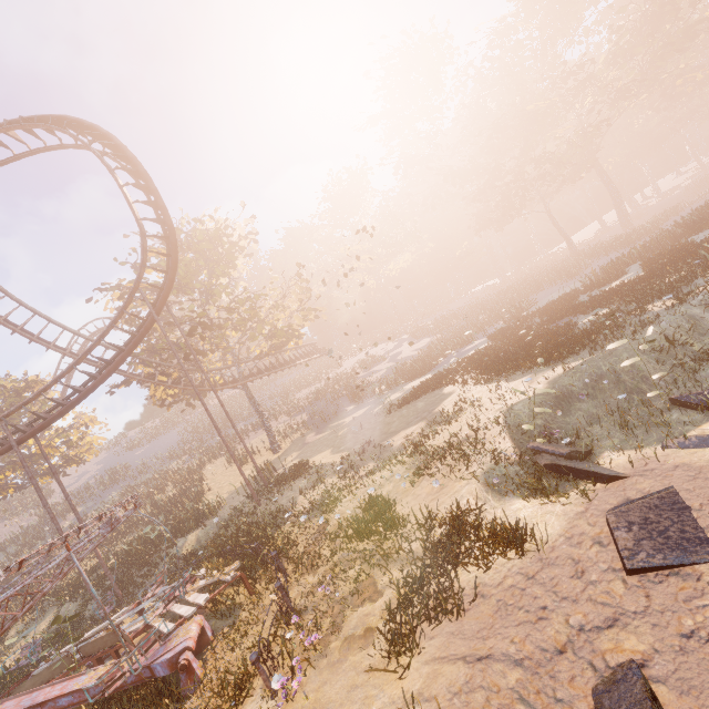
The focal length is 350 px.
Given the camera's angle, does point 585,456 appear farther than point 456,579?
Yes

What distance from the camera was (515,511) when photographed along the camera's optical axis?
761 cm

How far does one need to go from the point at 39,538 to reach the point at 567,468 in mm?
48354

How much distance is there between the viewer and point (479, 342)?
95.8 ft

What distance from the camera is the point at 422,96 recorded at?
5409 centimetres

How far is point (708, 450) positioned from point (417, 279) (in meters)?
75.6

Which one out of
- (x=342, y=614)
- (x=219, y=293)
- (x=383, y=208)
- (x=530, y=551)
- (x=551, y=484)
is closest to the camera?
(x=530, y=551)

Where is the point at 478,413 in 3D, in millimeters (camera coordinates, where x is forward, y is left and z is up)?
(11781, -4105, -1970)

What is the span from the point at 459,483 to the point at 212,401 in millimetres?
77100

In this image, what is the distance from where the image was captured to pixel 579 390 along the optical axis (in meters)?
10.0

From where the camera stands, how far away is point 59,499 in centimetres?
4738

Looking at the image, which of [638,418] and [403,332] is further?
[403,332]

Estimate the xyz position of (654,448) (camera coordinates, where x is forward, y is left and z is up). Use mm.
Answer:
(7074, -5980, -1868)

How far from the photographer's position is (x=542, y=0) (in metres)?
41.5

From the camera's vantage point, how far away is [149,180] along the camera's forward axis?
17.3 m

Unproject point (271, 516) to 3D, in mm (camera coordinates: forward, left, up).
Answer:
(13766, 3205, -6302)

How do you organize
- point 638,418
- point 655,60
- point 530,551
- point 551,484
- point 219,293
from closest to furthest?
point 530,551 < point 551,484 < point 638,418 < point 219,293 < point 655,60

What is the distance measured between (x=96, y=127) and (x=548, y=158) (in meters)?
43.3

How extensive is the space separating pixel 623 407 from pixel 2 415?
74.7ft

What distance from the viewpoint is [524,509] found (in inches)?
295

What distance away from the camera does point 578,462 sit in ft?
25.4

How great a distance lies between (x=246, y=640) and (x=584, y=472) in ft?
26.5
